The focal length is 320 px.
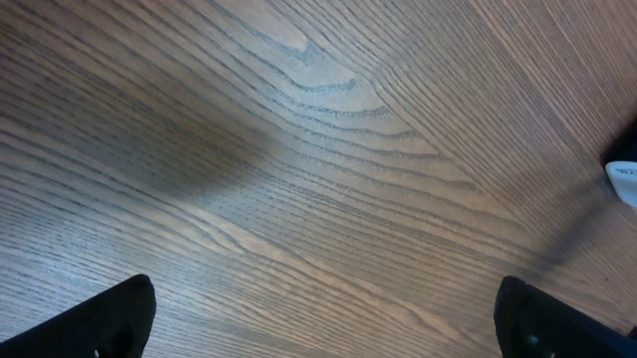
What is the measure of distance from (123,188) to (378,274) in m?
0.200

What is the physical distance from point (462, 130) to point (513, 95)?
2.09 inches

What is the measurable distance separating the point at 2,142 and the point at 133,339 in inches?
5.67

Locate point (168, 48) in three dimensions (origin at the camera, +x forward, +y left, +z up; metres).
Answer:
(0.169, 0.080, 0.069)

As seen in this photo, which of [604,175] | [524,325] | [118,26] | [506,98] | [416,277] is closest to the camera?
[524,325]

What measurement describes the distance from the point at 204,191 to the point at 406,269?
0.184 meters

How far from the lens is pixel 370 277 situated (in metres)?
0.272

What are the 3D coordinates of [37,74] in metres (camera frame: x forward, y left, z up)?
(0.154, 0.136, 0.051)

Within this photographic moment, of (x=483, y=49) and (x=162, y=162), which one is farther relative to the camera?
(x=483, y=49)

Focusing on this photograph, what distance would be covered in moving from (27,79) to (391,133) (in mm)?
207

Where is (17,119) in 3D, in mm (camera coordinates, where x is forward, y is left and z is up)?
(157, 149, 30)

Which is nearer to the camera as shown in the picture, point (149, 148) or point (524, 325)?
point (524, 325)

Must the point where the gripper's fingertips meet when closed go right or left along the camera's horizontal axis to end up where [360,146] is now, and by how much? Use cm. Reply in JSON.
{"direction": "right", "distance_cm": 2.9}

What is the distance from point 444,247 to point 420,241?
0.097ft

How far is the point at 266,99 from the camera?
19.4 centimetres

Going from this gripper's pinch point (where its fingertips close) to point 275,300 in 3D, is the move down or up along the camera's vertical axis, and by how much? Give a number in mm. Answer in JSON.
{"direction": "down", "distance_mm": 58}

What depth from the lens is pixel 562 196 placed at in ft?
1.062

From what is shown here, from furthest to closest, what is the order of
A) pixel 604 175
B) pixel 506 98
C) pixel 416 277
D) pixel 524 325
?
1. pixel 604 175
2. pixel 416 277
3. pixel 506 98
4. pixel 524 325

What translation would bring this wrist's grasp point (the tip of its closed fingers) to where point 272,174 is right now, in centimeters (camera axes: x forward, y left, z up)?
(11.6, 3.1, 3.7)

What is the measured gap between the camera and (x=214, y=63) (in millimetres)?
178

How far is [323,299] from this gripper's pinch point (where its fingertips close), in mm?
179

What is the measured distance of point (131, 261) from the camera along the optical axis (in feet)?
0.652

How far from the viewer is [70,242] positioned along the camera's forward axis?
183 millimetres

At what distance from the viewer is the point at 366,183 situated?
0.783ft

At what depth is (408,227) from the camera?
0.876 feet

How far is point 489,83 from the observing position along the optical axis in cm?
24.6

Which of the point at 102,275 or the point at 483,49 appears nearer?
the point at 102,275
